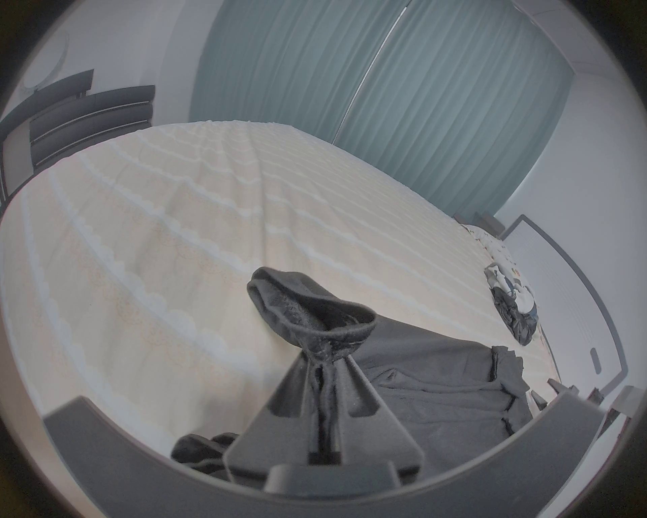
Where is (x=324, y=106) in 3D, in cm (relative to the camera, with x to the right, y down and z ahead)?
(1.0, -120.9, 111.7)

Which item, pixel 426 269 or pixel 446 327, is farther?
pixel 426 269

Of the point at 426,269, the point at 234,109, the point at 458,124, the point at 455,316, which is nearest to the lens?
the point at 455,316

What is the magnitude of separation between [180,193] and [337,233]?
0.766ft

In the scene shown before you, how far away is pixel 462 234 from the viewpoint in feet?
2.881

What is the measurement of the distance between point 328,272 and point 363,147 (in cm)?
145.2

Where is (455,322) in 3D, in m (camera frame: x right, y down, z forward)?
(0.232, 0.111, 0.251)

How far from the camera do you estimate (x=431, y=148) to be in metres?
1.133

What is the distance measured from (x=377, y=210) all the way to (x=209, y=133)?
523 millimetres

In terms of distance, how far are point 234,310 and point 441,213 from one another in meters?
1.276

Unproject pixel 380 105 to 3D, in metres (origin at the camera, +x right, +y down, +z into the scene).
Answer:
(0.443, -1.175, 1.030)

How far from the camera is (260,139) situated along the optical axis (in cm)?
49.8

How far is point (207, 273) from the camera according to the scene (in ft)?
0.453

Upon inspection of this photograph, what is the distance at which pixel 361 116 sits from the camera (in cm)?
112.0

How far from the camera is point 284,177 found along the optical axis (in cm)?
33.6

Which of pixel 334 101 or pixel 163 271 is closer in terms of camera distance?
pixel 163 271

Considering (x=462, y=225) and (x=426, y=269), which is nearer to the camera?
(x=426, y=269)

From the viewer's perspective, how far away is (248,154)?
0.347 metres

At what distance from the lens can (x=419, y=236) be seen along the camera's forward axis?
0.445 metres

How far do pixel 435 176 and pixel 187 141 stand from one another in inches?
65.42

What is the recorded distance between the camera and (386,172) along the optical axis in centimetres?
135.3

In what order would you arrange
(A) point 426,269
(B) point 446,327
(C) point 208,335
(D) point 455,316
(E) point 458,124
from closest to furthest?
(C) point 208,335 → (B) point 446,327 → (D) point 455,316 → (A) point 426,269 → (E) point 458,124

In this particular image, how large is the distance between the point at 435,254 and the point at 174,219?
532mm
